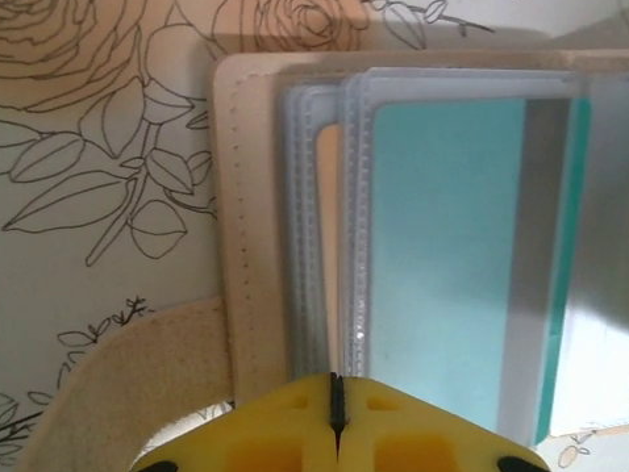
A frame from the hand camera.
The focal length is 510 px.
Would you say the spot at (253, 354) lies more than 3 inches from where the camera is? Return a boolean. True
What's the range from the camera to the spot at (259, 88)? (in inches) 3.3
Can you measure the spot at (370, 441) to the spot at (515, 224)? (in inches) 2.4
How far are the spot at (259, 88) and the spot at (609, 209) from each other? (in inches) 3.6
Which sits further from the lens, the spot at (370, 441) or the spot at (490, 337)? spot at (490, 337)
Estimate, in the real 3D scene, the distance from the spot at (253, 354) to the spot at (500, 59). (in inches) 3.1
